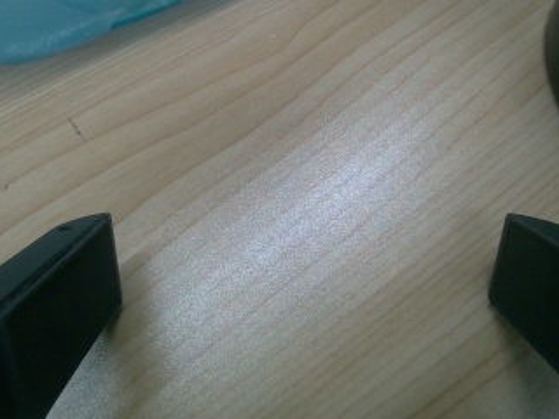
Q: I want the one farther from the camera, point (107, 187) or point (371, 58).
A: It would be point (371, 58).
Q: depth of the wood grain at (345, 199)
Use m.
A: 0.127m from the camera.
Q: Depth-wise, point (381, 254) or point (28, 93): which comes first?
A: point (381, 254)
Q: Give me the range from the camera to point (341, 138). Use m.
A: 0.135m.
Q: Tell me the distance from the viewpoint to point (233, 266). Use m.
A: Its depth is about 0.118m.
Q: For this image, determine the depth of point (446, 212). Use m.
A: Estimated at 0.125m.
